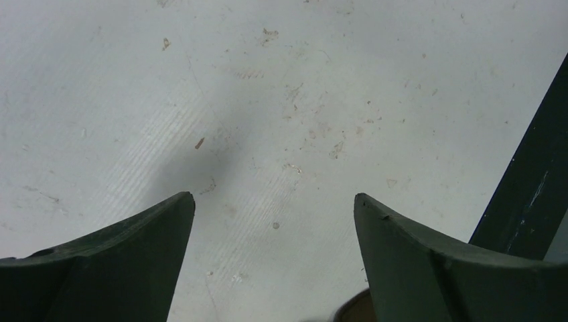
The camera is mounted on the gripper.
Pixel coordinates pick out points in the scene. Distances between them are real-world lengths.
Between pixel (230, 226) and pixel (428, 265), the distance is 22.9 centimetres.
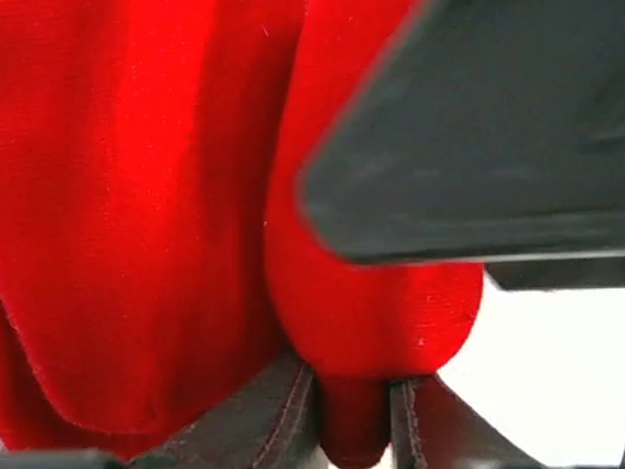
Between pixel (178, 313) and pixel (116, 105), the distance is 3.5 centimetres.
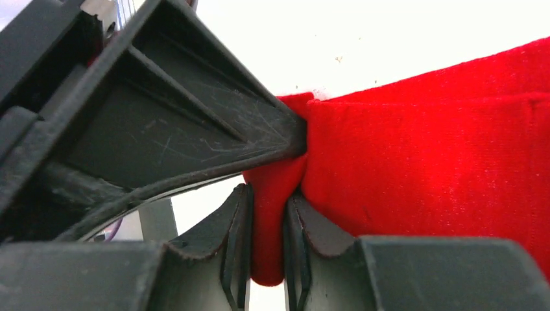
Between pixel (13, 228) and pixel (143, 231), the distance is 37.0 centimetres.
